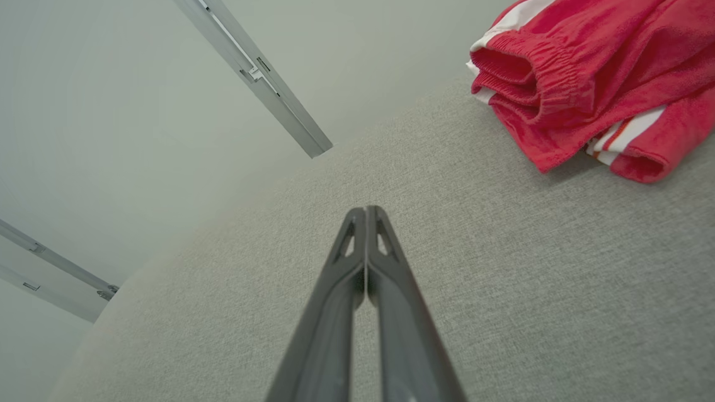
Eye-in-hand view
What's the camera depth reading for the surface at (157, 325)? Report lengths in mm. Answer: 374 millimeters
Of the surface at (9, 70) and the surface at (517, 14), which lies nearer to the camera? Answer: the surface at (517, 14)
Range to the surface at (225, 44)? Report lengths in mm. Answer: 639 millimeters
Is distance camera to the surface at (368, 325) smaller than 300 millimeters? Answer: yes
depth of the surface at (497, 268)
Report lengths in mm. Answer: 184 millimeters
